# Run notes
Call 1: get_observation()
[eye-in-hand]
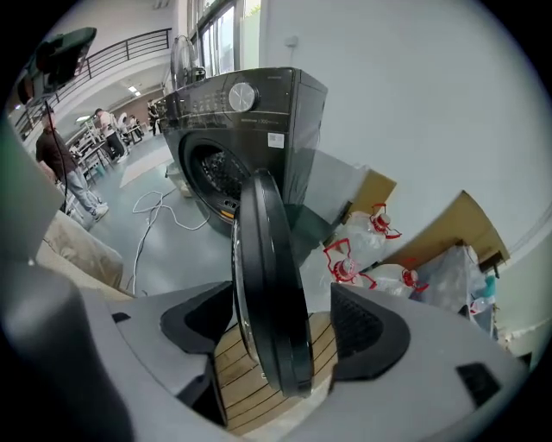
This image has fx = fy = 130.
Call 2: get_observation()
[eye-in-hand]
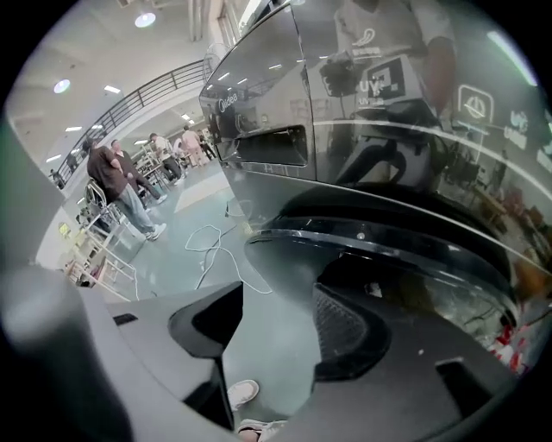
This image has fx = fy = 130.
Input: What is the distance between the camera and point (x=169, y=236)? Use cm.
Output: 133.7 cm
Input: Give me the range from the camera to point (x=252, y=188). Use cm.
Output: 22.7 cm
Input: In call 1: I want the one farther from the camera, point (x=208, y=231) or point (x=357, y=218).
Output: Point (x=208, y=231)
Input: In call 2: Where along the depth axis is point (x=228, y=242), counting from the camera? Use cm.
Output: 108.5 cm
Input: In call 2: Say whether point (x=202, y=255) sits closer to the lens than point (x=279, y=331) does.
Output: No
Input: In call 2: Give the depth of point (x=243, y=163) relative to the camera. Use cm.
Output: 19.9 cm
